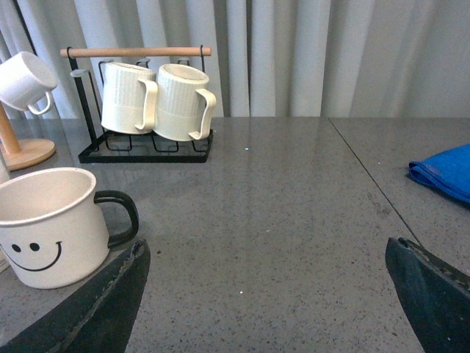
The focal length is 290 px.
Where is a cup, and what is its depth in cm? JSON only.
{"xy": [51, 223], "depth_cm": 23.8}
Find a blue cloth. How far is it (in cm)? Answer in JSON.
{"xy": [443, 170], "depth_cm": 43.0}
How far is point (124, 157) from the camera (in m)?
0.508
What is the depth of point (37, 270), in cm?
25.6
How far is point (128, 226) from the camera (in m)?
0.354
